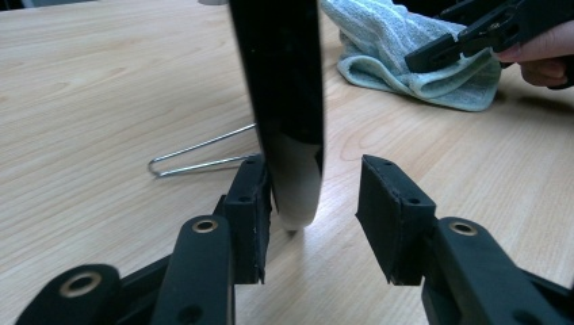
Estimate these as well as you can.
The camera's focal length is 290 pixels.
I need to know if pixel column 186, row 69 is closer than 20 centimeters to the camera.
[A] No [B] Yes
A

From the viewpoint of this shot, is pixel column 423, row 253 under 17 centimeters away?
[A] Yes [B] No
A

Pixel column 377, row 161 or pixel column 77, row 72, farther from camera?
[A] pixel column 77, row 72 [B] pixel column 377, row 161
A

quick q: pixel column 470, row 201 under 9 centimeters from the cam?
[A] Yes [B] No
B

